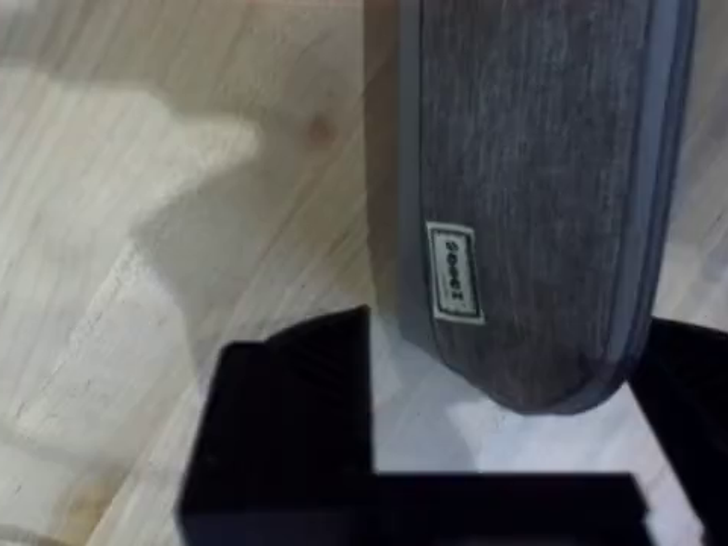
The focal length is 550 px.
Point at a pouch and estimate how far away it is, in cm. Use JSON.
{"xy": [534, 199], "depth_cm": 17.1}
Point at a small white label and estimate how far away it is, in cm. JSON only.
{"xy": [454, 273], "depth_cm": 19.2}
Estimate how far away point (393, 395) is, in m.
0.249
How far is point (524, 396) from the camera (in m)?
0.182
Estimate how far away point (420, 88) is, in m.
0.186
